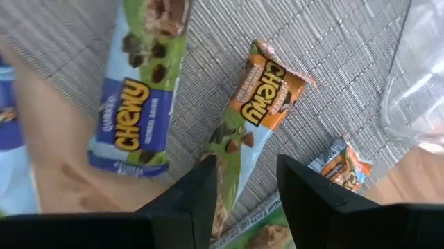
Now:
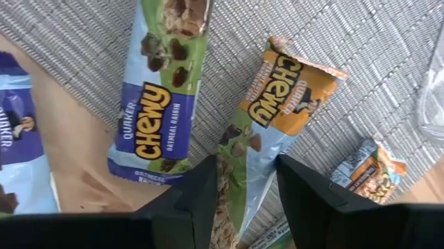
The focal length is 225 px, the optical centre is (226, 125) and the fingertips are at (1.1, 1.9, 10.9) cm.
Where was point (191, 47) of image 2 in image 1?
[170, 46]
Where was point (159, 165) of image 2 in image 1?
[138, 157]
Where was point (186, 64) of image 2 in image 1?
[164, 62]
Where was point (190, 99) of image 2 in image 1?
[168, 95]
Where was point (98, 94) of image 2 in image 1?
[81, 88]
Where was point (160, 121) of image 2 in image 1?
[139, 115]
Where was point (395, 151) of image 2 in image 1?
[361, 149]
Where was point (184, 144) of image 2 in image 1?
[162, 137]
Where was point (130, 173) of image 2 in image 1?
[109, 164]
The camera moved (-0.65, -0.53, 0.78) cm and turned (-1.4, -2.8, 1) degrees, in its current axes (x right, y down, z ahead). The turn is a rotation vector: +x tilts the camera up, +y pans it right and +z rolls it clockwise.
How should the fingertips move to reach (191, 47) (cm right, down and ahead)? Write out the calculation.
Same point in image 1: (170, 46)
Lens distortion: small, but the parallax is too slight for a reliable depth
Depth ≈ 9.0 cm
Right of the camera = (x - centre x) * depth / focal length = (191 - 226) * 9.0 / 225 = -1.4 cm
Down from the camera = (y - centre y) * depth / focal length = (47 - 125) * 9.0 / 225 = -3.1 cm
From the fingertips = (right, down, depth) - fingertips = (-1.4, -3.1, 9.0) - (1.1, 1.9, 10.9) = (-2.5, -5.0, -1.9) cm
Would closing now pinch that exact spot? no
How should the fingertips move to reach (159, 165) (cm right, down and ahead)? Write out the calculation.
Same point in image 1: (138, 157)
Lens distortion: small
With the camera's turn undone = (138, 157) rotated by (1.4, 2.8, -1) degrees = (151, 152)
Shift in y = 152 - 165 = -13 px
Pixels from centre = 152 - 125 = 27 px
Depth = (focal length * move down - pixels from centre * move ahead) / shift = (225 * (-0.53) - 27 * 0.78) / (-13) = (-119.25 - 21.06) / (-13) = -140.31 / (-13) = 10.8 cm
Right of the camera = (x - centre x) * depth / focal length = (159 - 226) * 10.8 / 225 = -3.2 cm
Down from the camera = (y - centre y) * depth / focal length = (165 - 125) * 10.8 / 225 = 1.9 cm
From the fingertips = (right, down, depth) - fingertips = (-3.2, 1.9, 10.8) - (1.1, 1.9, 10.9) = (-4.3, 0.0, -0.1) cm
Would closing now pinch that exact spot? maybe
